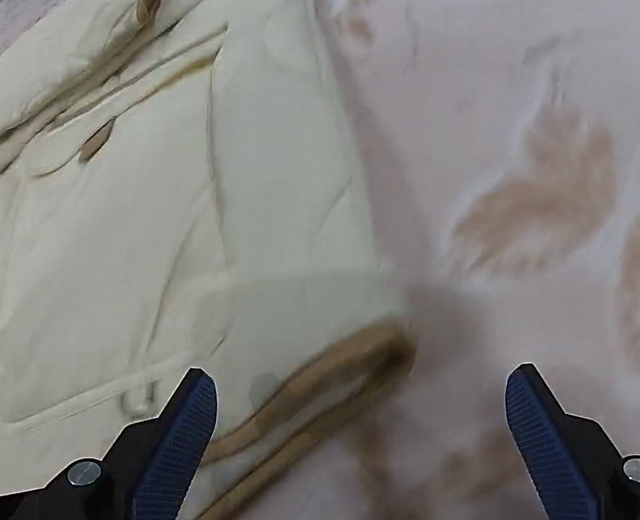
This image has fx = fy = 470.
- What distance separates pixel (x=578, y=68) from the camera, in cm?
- 16.5 centimeters, roughly.
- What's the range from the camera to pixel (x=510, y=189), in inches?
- 6.1 inches from the camera.
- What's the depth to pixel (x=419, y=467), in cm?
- 12.8 centimeters, roughly.
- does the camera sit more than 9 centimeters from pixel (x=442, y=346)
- yes
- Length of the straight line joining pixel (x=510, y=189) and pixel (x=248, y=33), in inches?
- I get 6.5 inches.
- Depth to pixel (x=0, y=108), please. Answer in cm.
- It's roughly 30.0 centimeters from the lens.
